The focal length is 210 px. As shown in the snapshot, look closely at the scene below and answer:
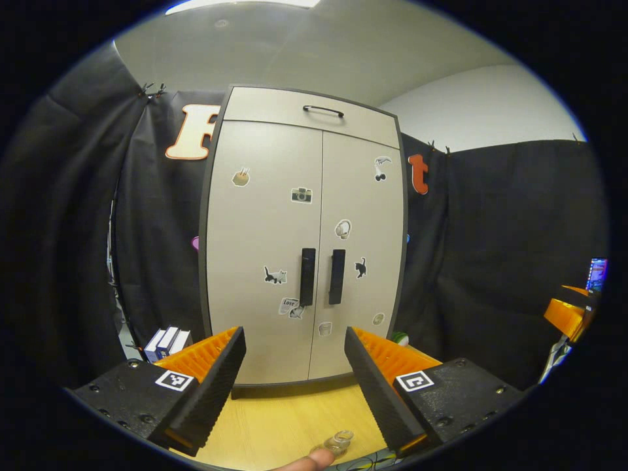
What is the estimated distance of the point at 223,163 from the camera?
0.382 m

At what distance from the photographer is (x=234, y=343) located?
11.7 centimetres

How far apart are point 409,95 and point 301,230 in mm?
2395

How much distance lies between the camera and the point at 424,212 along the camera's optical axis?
102.3 centimetres

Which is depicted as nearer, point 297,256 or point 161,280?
point 297,256

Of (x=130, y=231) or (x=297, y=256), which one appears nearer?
(x=297, y=256)

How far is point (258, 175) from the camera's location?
40.2 cm

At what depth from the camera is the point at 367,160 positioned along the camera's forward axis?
19.01 inches

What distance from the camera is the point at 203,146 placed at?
643 millimetres

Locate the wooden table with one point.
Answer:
[278,425]

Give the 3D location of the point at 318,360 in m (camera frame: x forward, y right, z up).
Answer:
(0.481, 0.022, -0.390)

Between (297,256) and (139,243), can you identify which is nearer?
(297,256)

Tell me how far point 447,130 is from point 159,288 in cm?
229.4

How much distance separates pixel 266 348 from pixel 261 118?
24.80 inches

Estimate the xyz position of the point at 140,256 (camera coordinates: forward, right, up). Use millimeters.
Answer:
(574, -635, -87)

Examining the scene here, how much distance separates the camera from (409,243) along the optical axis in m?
0.996

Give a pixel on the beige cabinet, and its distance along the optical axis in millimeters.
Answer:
[297, 242], 430 millimeters

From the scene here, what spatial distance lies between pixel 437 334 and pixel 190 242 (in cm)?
139.7

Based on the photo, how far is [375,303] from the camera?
1.661 ft
